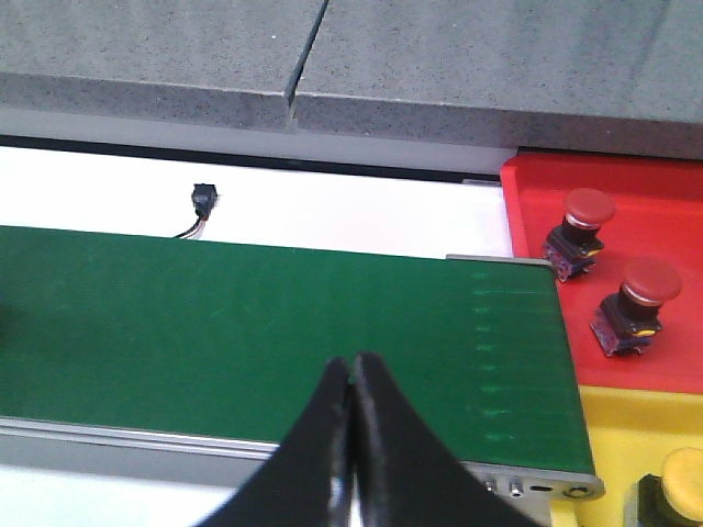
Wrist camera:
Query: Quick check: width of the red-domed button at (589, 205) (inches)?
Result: 1.4 inches
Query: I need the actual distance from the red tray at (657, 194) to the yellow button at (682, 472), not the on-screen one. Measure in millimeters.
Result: 328 millimeters
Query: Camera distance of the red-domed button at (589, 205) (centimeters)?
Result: 42.0 centimeters
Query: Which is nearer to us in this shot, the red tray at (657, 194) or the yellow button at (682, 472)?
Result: the yellow button
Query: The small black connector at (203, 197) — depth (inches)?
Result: 20.5 inches
